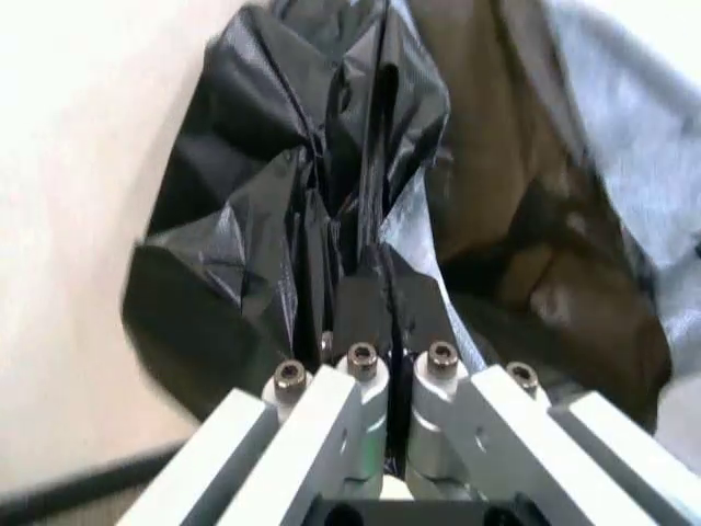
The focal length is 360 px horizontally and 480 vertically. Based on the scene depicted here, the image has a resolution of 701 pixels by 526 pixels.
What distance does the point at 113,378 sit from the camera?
43.4 cm

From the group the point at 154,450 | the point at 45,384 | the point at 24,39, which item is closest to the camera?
the point at 24,39

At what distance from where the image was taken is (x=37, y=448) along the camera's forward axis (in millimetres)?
433

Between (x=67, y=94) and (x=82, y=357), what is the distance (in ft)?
0.762

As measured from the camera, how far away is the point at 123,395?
452 millimetres

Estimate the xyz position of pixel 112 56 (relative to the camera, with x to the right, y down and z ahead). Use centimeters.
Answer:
(-19.8, -13.0, 28.8)

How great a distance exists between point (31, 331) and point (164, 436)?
0.214 m

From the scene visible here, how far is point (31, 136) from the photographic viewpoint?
0.290m

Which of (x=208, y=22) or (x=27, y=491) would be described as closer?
(x=208, y=22)

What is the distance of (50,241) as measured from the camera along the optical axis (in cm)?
33.3

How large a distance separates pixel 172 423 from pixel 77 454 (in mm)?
116

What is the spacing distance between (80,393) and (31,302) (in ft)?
0.375

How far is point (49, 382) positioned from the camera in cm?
40.0

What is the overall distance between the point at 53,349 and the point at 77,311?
0.046m

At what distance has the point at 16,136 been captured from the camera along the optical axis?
28.6cm

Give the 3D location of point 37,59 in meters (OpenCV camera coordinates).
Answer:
(-0.244, -0.120, 0.270)

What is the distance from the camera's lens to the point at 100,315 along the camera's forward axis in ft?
1.275

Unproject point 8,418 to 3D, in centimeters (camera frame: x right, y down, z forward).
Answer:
(-39.3, 13.0, 39.9)

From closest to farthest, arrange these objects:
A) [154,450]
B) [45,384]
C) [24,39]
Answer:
[24,39] → [45,384] → [154,450]

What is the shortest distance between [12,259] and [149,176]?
136 mm

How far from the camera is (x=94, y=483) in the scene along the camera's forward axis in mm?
495

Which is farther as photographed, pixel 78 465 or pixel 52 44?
pixel 78 465
